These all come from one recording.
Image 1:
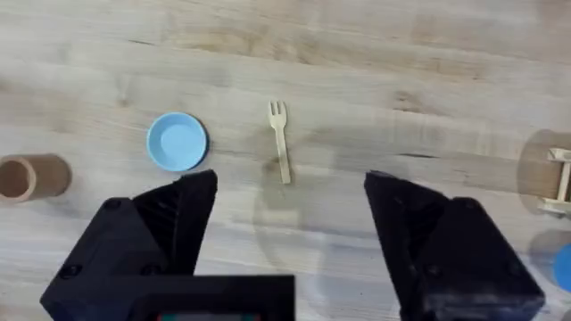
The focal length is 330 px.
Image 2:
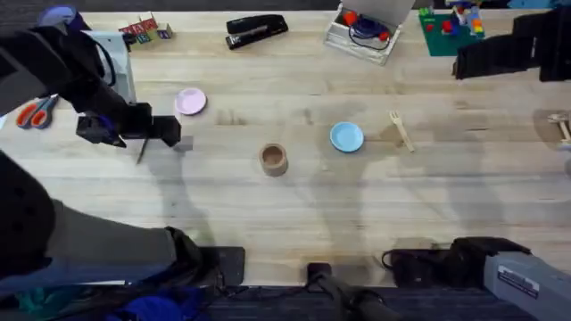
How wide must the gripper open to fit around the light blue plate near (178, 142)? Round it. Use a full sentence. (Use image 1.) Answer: The physical width of the light blue plate near (178, 142) comes out to 8 cm.
